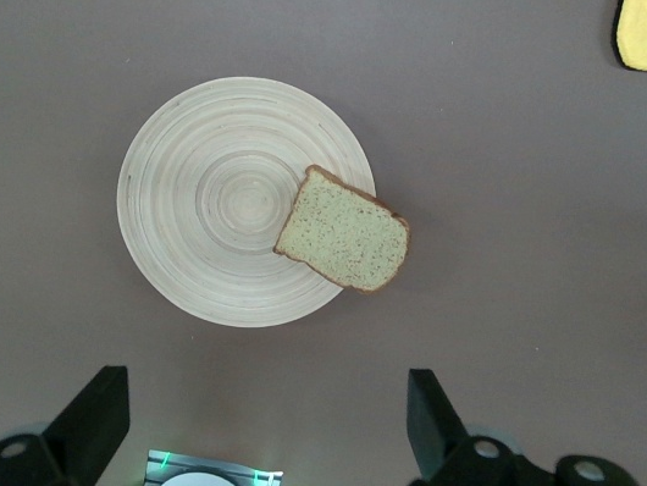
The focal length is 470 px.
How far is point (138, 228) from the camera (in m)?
0.561
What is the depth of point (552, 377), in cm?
63.6
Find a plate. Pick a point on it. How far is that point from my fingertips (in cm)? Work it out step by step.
Where the fingertips would meet: at (270, 377), depth ≈ 16.4 cm
Plate: at (213, 219), depth ≈ 57.8 cm
Forward = object depth - fingertip depth = 57.8 - 16.4 = 41.4 cm
Right of the fingertips ≈ -9.6 cm
Down from the fingertips ≈ -3.7 cm
Total distance = √(forward² + right² + down²) = √(41.4² + (-9.6)² + (-3.7)²) = 42.7 cm
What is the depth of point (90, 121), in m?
0.564
